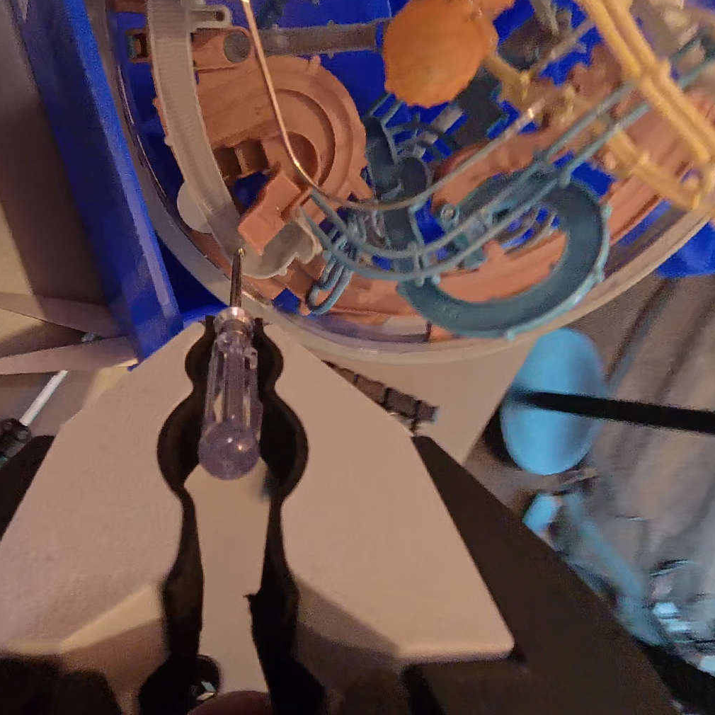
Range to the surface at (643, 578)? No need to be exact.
~80in

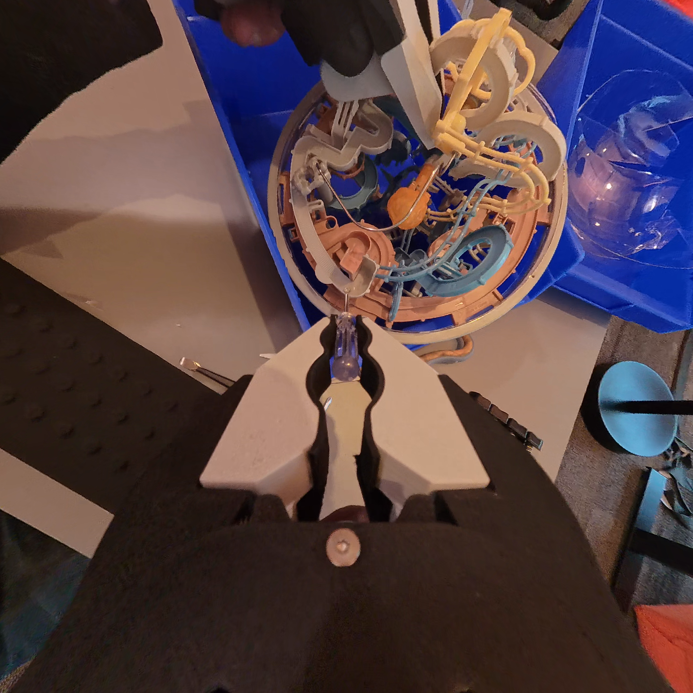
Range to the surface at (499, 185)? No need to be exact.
~9in

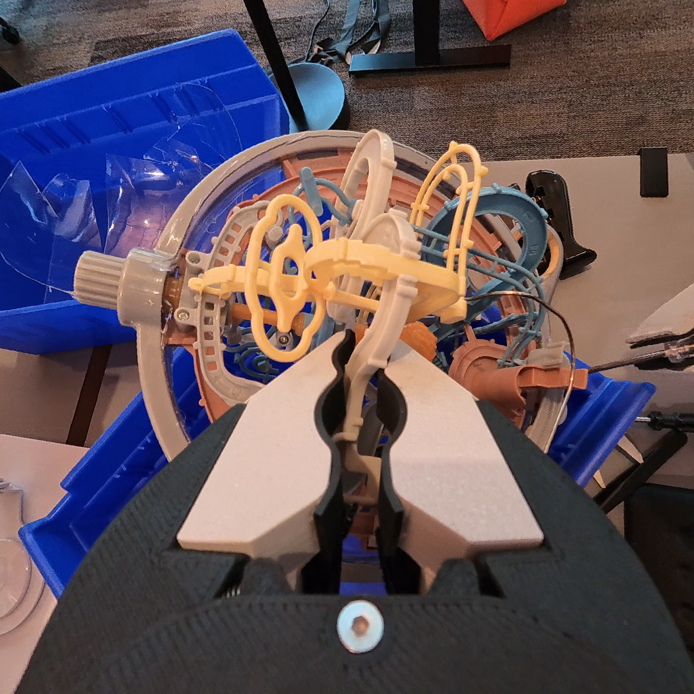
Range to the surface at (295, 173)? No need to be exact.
~7in

